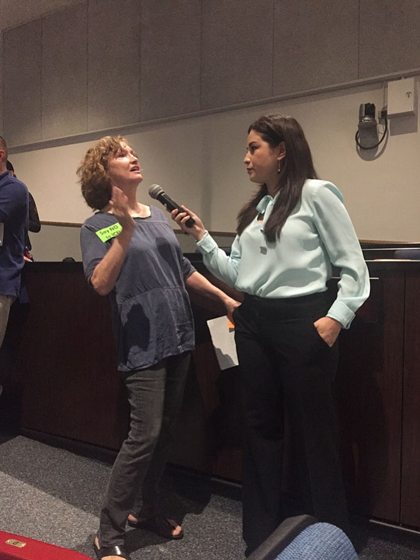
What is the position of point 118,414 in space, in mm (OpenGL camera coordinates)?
(-390, -573, -2236)

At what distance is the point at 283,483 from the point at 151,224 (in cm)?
97

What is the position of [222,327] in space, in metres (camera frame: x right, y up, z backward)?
(0.04, -0.16, -1.74)

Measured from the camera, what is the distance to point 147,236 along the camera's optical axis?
5.19 feet

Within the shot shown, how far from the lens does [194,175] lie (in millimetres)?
4988

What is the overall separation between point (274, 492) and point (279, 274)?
2.00ft

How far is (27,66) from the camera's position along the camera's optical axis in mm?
6043

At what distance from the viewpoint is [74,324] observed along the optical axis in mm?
2393

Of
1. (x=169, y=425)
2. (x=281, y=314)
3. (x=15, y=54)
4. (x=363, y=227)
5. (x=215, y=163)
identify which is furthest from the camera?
(x=15, y=54)

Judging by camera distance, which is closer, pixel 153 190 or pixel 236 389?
pixel 153 190

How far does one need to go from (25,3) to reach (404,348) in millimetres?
5654

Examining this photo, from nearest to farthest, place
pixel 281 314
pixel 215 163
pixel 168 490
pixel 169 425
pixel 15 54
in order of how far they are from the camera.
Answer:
pixel 281 314 → pixel 169 425 → pixel 168 490 → pixel 215 163 → pixel 15 54

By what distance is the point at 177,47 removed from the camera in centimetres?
499

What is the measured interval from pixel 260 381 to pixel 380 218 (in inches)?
115

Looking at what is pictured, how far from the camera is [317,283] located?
4.50 feet

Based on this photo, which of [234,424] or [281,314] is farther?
[234,424]

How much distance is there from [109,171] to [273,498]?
106 cm

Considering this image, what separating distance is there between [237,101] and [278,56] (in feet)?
1.68

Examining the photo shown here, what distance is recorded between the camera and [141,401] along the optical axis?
1513 millimetres

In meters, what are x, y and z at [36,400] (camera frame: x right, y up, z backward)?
(-0.85, -0.59, -2.56)

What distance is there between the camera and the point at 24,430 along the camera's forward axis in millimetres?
2617

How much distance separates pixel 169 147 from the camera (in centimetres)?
511
